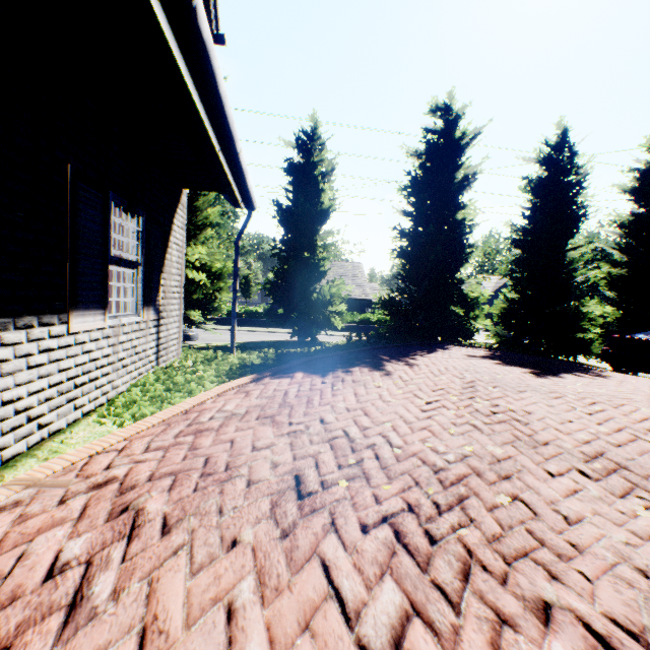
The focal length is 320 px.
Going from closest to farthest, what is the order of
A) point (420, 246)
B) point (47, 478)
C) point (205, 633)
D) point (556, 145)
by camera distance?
point (205, 633)
point (47, 478)
point (420, 246)
point (556, 145)

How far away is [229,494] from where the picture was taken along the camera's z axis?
7.80 ft

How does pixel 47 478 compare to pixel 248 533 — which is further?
pixel 47 478

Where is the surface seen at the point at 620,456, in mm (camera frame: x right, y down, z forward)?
(2887, 1287, 3180)

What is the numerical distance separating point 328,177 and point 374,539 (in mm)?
13814

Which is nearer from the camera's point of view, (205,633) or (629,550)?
(205,633)

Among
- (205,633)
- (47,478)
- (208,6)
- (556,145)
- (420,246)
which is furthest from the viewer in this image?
(556,145)

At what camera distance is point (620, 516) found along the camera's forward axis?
231 centimetres

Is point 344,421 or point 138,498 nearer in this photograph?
point 138,498

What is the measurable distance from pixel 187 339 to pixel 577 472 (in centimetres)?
1763

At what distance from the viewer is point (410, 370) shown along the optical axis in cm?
634

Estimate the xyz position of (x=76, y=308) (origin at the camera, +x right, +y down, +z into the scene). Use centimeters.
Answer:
(-253, -17, 331)

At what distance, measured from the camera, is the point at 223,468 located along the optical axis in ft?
8.85

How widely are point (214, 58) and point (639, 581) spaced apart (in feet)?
14.8

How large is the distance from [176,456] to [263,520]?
116 cm

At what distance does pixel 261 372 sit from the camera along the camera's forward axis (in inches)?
219

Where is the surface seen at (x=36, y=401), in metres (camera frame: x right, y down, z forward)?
(-2.54, 0.67, 2.85)

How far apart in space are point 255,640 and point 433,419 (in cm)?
299

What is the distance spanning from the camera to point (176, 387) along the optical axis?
14.9 feet

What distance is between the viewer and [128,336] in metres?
4.52

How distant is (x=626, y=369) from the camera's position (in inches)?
430

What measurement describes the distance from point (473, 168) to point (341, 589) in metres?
14.6

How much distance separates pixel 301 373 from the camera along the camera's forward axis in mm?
5805
